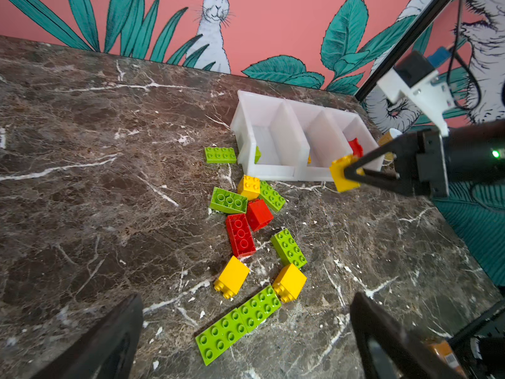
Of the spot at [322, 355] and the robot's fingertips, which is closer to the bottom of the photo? the spot at [322, 355]
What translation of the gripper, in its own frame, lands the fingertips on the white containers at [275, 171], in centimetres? 6.6 cm to the right, 8.3 cm down, 32.6 cm forward
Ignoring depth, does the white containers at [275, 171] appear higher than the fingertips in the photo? yes
